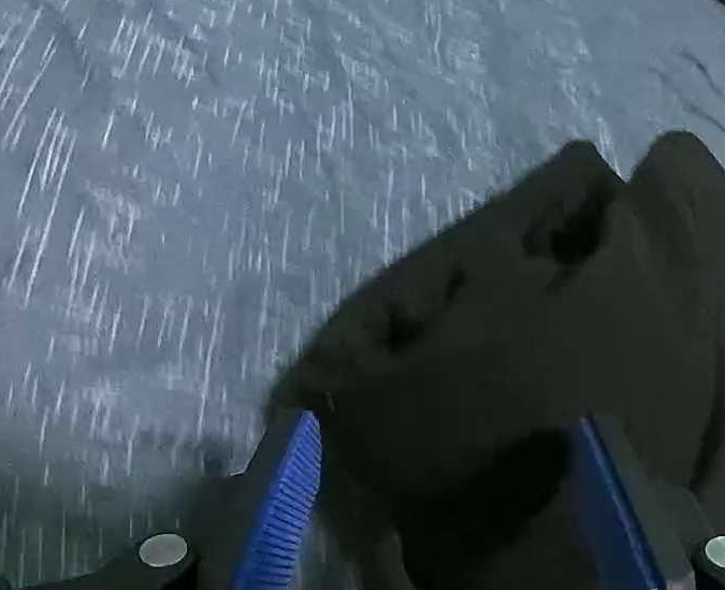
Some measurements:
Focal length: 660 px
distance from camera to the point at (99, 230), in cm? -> Roughly 17.0 centimeters
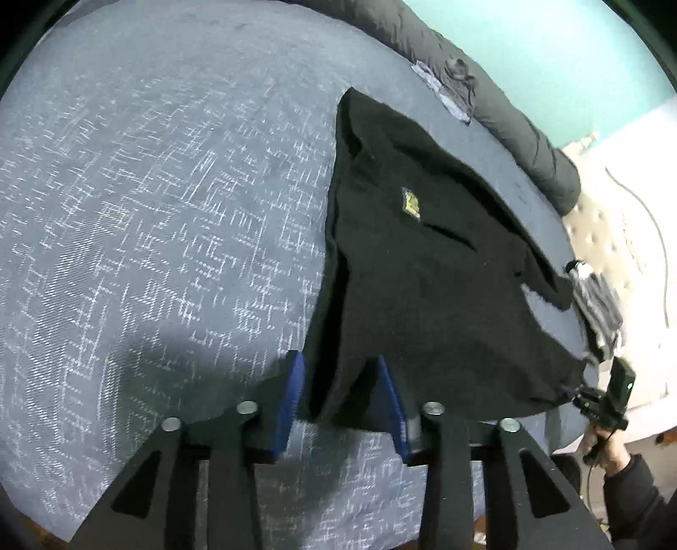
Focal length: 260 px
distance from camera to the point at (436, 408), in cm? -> Roughly 7.3 centimeters
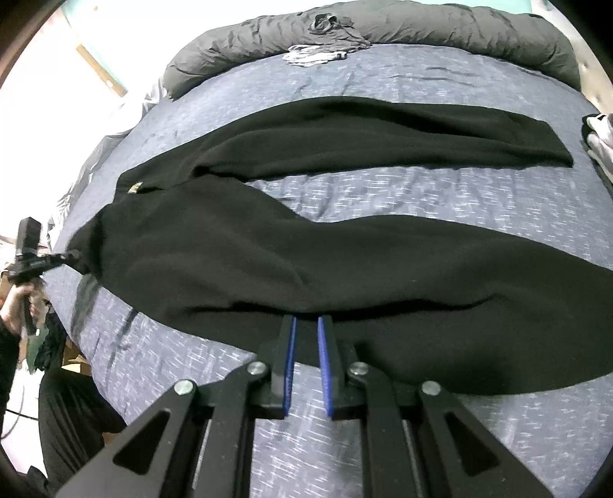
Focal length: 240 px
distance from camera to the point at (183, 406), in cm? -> Roughly 5.6 centimeters
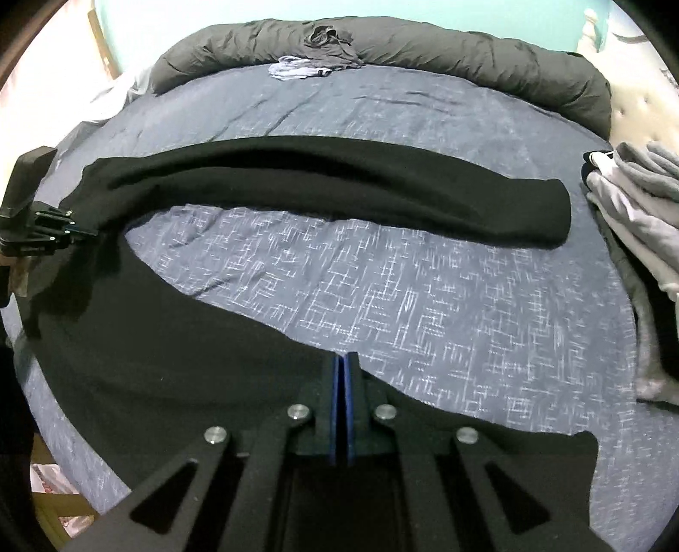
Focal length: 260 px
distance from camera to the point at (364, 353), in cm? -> Roughly 17.0 centimeters
